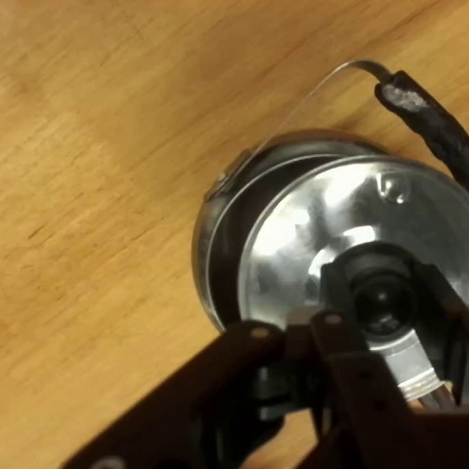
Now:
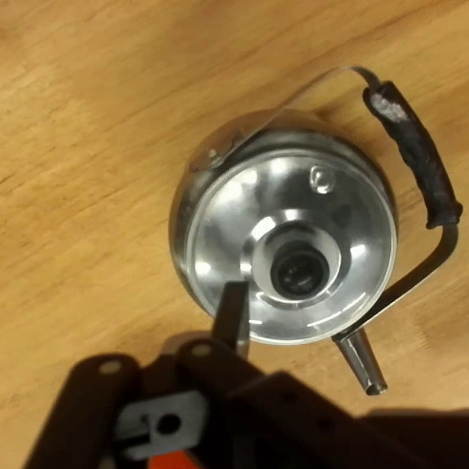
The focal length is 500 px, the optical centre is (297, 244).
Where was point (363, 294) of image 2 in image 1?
hidden
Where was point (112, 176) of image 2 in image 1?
[140, 217]
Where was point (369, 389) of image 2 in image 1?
hidden
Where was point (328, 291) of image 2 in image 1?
moved
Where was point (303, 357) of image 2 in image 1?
hidden
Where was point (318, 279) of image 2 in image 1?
moved
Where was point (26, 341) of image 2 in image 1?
[68, 402]
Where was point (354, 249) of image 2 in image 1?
moved
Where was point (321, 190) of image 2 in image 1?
moved
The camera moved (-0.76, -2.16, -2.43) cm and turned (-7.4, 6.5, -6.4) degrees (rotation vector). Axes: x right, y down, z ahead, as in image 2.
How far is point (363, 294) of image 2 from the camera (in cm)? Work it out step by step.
Match in image 1: hidden, so can't triangulate
Estimated depth ≈ 23.7 cm
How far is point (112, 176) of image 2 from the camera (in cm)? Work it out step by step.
Match in image 1: (140, 217)
Lens distortion: small
Without the rotation = (140, 217) rotated by (7.4, -6.5, 6.4) degrees = (80, 127)
Parallax in y = 127 - 176 = -49 px
Pixels from centre = 127 - 244 = -117 px
Depth = (focal length * move down - pixels from centre * move ahead) / parallax = (500 * (-2.16) - (-117) * (-2.43)) / (-49) = (-1080 - 284.31) / (-49) = -1364.31 / (-49) = 27.8 cm
